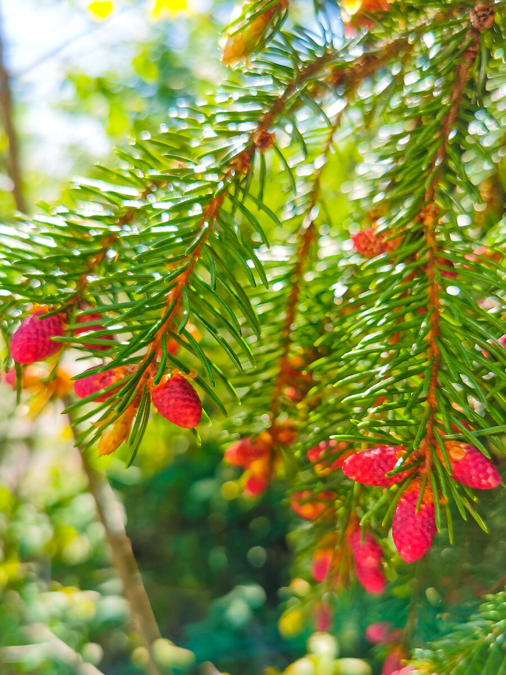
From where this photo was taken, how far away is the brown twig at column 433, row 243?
19.7 cm
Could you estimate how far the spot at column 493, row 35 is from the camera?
21.3 cm
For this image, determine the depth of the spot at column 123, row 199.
22.2 cm
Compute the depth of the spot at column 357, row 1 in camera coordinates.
23.4 cm
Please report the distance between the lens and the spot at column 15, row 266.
21.1 cm
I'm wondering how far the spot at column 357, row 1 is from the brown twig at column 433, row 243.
8.2 cm
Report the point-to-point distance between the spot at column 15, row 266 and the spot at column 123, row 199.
3.4 cm
